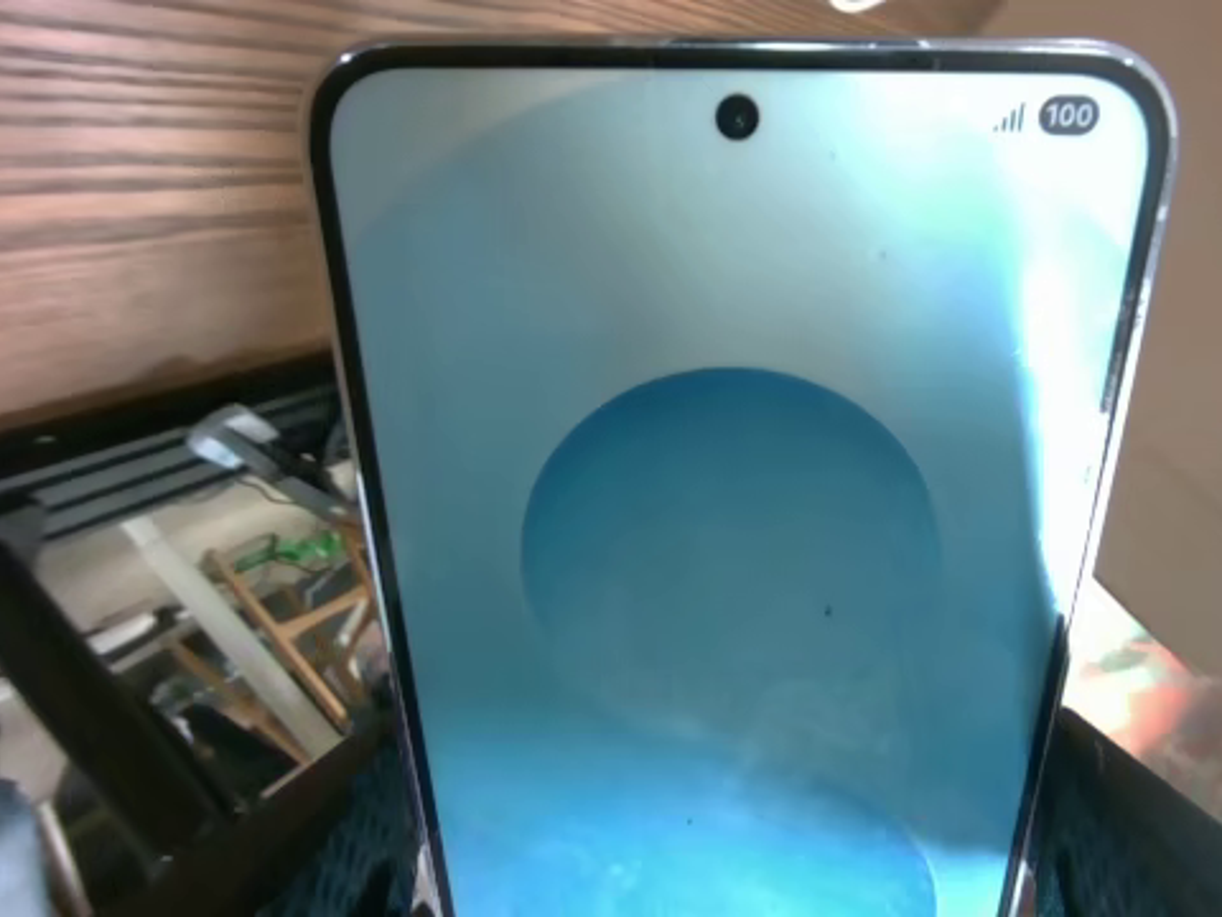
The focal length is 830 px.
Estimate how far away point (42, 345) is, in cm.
27.1
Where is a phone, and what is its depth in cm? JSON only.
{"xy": [742, 276], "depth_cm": 7.1}
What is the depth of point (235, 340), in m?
0.34
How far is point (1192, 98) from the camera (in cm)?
70.7
